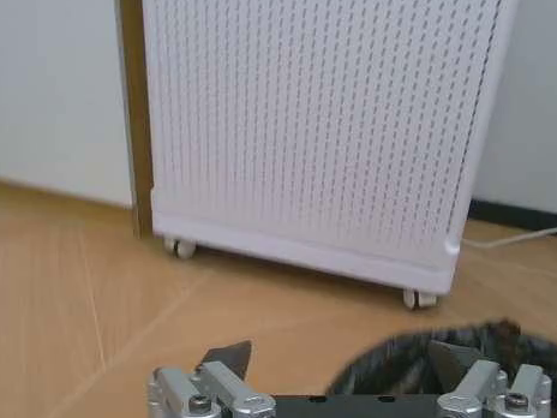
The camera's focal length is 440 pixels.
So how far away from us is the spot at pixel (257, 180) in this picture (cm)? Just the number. 69.2
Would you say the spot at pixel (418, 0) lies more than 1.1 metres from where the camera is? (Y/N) N
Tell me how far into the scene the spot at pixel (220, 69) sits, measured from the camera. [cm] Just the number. 63.5
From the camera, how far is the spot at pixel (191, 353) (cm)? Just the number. 63.3
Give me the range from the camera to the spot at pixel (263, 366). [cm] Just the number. 61.4
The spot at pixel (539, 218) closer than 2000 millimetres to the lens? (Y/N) Y
